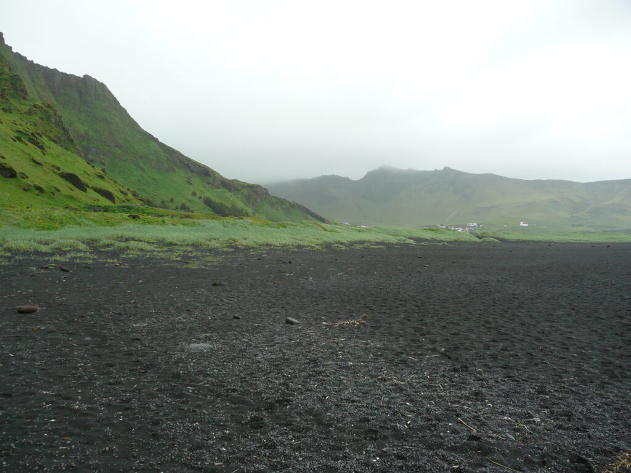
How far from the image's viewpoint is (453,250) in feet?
104

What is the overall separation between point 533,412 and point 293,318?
445cm

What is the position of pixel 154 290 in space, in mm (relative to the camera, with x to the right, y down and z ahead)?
(-4477, 1504, 9172)

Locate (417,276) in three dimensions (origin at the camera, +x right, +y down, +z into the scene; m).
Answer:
(4.33, 1.69, 13.95)

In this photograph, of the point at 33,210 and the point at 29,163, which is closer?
the point at 33,210

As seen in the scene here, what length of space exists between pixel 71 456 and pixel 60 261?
13.3 metres

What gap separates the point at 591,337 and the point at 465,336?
7.63 ft

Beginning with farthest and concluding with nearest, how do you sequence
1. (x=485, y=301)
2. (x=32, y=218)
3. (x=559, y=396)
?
(x=32, y=218), (x=485, y=301), (x=559, y=396)

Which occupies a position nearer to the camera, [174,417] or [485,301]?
[174,417]

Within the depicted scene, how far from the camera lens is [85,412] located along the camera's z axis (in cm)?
321

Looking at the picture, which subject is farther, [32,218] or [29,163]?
[29,163]

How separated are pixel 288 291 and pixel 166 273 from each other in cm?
508

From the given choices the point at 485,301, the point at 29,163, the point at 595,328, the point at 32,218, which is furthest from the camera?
the point at 29,163

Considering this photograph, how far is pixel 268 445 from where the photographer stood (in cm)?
283

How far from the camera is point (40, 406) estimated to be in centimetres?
329

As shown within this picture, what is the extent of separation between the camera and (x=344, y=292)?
10.2 metres

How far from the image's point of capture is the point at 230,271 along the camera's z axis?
1334cm

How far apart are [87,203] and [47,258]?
46.3m

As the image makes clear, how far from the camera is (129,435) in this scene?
2904 mm

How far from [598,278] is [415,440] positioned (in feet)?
52.5

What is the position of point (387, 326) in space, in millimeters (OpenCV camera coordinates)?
(1451, 1809, 6590)

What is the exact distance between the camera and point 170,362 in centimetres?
449

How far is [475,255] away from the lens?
87.3 feet
